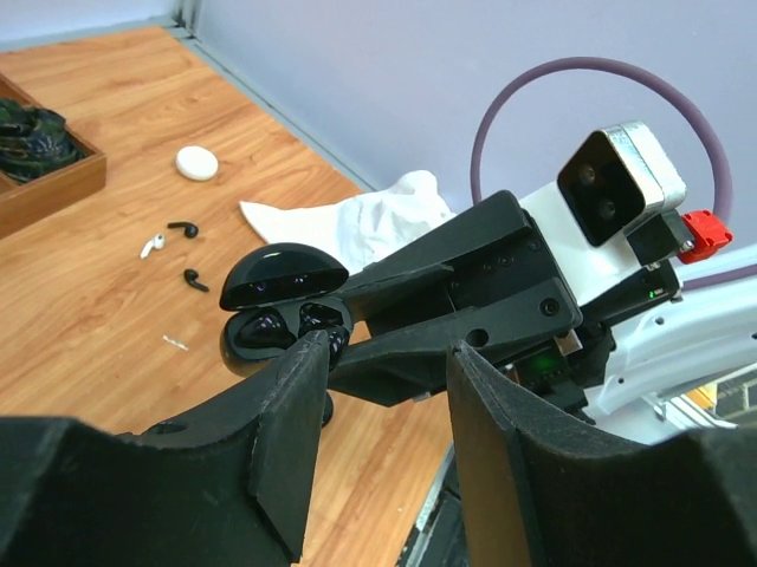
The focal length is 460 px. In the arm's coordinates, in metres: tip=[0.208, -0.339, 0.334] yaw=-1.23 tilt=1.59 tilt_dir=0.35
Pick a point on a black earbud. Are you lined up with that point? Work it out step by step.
Black earbud: at (191, 229)
Going straight down, the gripper lands at: (215, 544)
Gap right in the image: about -0.109 m
Gap up in the image: about 0.304 m
Image right, in the arm's axes = (cos(yaw), sin(yaw)) = (cos(-1.23), sin(-1.23)) = (0.334, -0.942)
Image up, in the arm's axes = (-sin(yaw), cos(yaw)) = (0.942, 0.334)
Move = gap right * image right + gap up * image up = -0.109 * (0.334, -0.942) + 0.304 * (0.942, 0.334) = (0.250, 0.204) m
New position = tip + move = (0.208, -0.339) + (0.250, 0.204) = (0.458, -0.135) m
Distance to move = sqrt(0.250^2 + 0.204^2) = 0.323 m
Lined up (within 0.02 m)? 0.323 >= 0.02, so no
